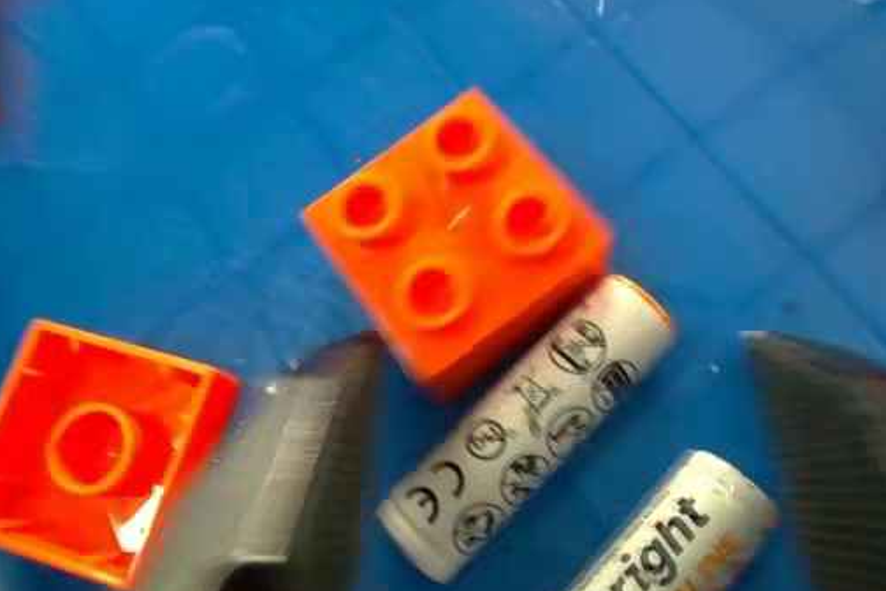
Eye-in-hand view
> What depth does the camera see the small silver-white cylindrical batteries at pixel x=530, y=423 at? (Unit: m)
0.099 m
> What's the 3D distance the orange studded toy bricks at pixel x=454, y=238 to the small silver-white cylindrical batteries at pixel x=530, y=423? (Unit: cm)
2.8 cm
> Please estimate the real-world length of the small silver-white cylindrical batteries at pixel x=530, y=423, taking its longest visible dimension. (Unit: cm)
5.1 cm
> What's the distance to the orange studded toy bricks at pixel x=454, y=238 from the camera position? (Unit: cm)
9.9 cm
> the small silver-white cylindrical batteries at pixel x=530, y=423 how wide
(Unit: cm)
1.4 cm
